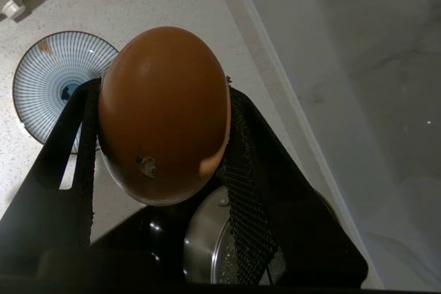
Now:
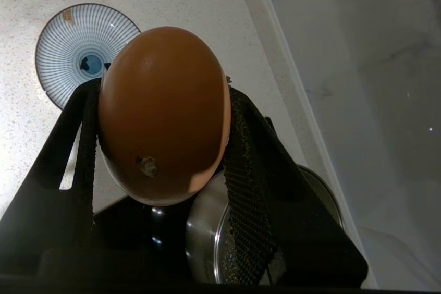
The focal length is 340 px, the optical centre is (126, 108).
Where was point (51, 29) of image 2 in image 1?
[28, 62]
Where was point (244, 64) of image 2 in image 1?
[232, 75]
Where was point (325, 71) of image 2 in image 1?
[315, 77]
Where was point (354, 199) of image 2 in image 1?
[355, 204]
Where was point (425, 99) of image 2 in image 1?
[419, 105]
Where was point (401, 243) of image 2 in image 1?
[405, 247]
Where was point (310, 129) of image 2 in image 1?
[305, 135]
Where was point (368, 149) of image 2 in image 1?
[365, 155]
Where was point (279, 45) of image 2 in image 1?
[267, 52]
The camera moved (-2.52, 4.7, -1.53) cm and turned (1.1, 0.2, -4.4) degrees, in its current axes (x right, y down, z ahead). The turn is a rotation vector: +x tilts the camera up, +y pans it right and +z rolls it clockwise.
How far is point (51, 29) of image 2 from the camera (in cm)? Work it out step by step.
Same point in image 1: (28, 62)
Lens distortion: small
With the camera's turn undone = (28, 62) rotated by (-1.1, -0.2, 4.4) degrees = (31, 61)
Shift in y = 61 - 29 = 32 px
Pixels from centre = 61 - 108 = -47 px
Depth = (focal length * move down - pixels from centre * move ahead) / shift = (340 * 4.7 - (-47) * (-1.53)) / 32 = (1598 - 71.91) / 32 = 1526.09 / 32 = 47.7 cm
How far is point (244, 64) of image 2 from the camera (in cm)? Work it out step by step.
Same point in image 1: (232, 75)
Lens distortion: small
With the camera's turn undone = (232, 75) rotated by (-1.1, -0.2, 4.4) degrees = (233, 90)
Shift in y = 90 - 64 = 26 px
Pixels from centre = 90 - 108 = -18 px
Depth = (focal length * move down - pixels from centre * move ahead) / shift = (340 * 4.7 - (-18) * (-1.53)) / 26 = (1598 - 27.54) / 26 = 1570.46 / 26 = 60.4 cm
